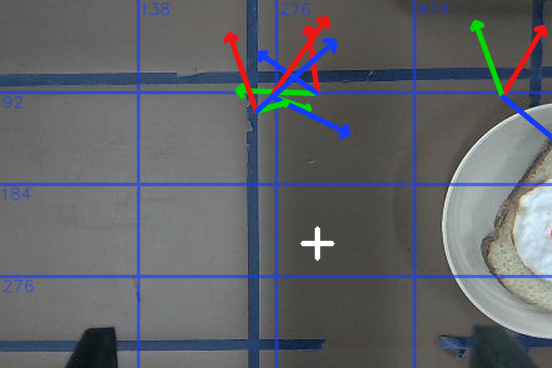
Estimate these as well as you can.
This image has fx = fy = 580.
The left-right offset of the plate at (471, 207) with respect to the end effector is 7 inches to the right.
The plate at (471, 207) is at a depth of 20 inches.
